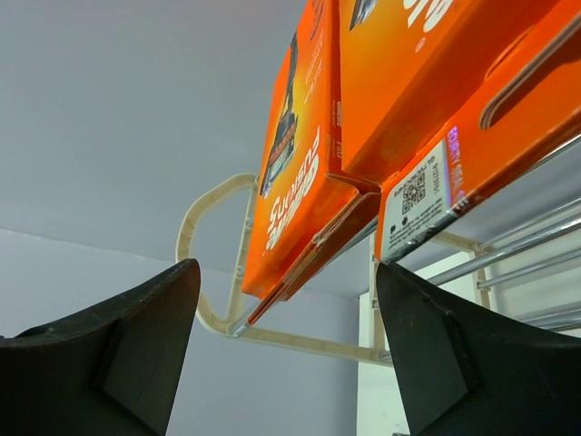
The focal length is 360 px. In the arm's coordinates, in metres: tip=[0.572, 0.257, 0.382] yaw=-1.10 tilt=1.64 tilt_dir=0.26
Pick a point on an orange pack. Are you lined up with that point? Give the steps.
Orange pack: pixel (523, 113)
Where the gripper would land if it went straight down: (281, 261)
Gap right in the picture ≈ 0.094 m
Gap up in the picture ≈ -0.054 m (as if seen from straight overhead; perspective puts the point's pixel above the landing spot)
Picture right, in the arm's axes = (cos(yaw), sin(yaw)) = (cos(-1.10), sin(-1.10)) = (0.454, -0.891)
Picture up, in the arm's axes = (-sin(yaw), cos(yaw)) = (0.891, 0.454)
Move = gap right × picture right + gap up × picture up = 0.094 × (0.454, -0.891) + (-0.054) × (0.891, 0.454) = (-0.005, -0.108) m
Goal = tip + move = (0.572, 0.257) + (-0.005, -0.108) = (0.567, 0.149) m
Distance to move = √((-0.005)² + (-0.108)²) = 0.108 m
Lined up (within 0.02 m)? 0.108 ≥ 0.02, so no
